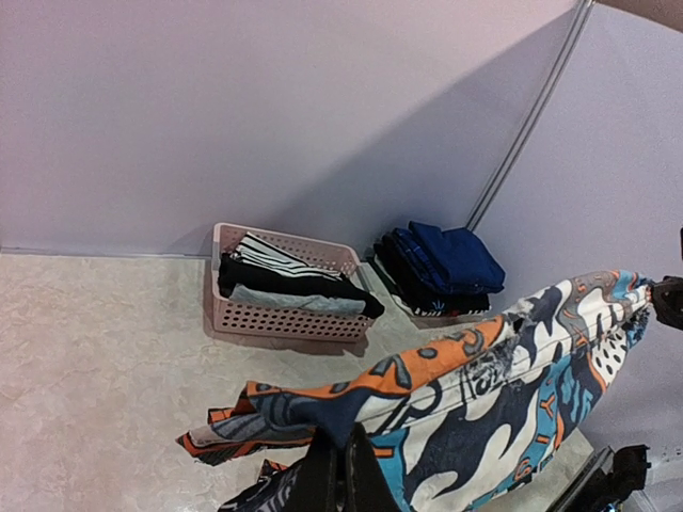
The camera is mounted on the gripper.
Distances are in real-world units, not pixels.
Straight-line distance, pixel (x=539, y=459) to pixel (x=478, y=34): 788 millimeters.
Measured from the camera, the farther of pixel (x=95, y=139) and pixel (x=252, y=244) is pixel (x=252, y=244).
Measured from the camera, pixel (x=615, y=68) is 655 millimeters away.
